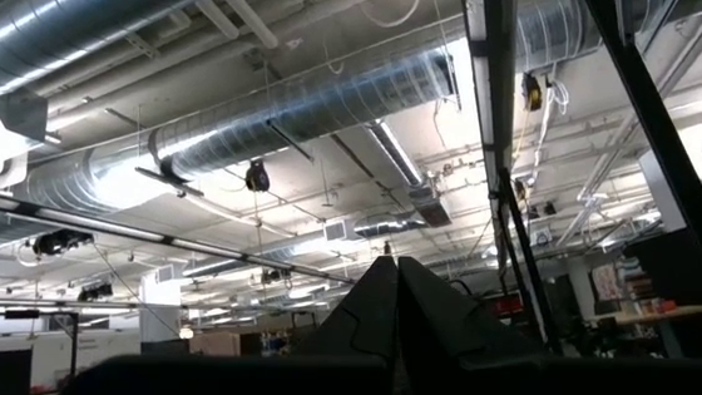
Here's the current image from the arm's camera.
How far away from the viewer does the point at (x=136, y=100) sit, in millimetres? 2849 mm
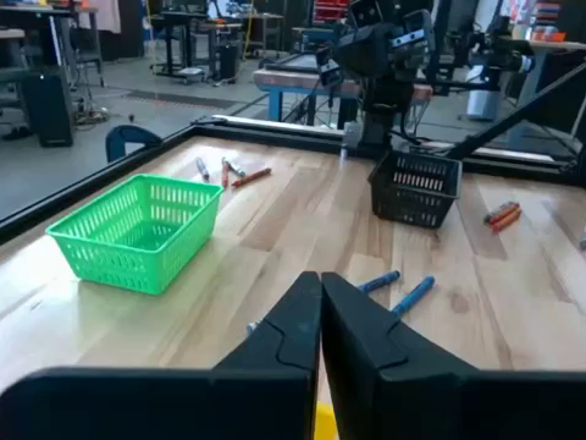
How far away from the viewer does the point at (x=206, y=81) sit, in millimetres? 5777 mm
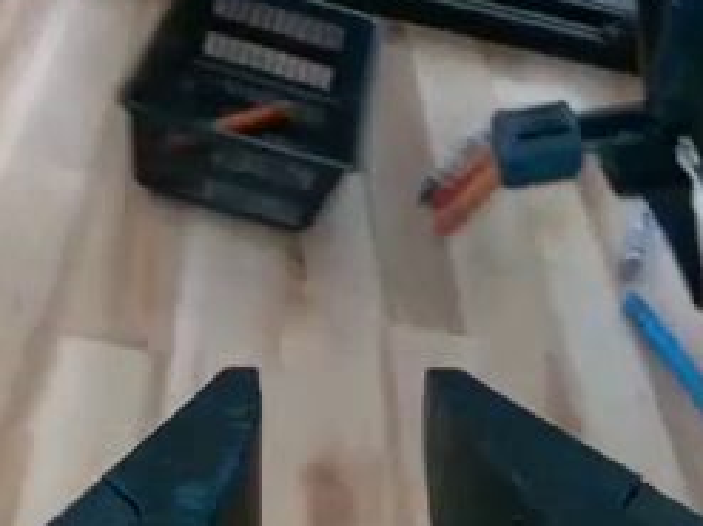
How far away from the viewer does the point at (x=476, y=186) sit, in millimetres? 513 mm
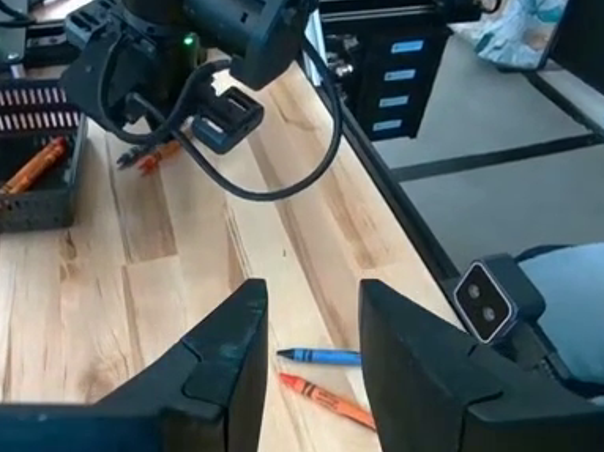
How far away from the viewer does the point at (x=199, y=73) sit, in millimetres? 388 mm
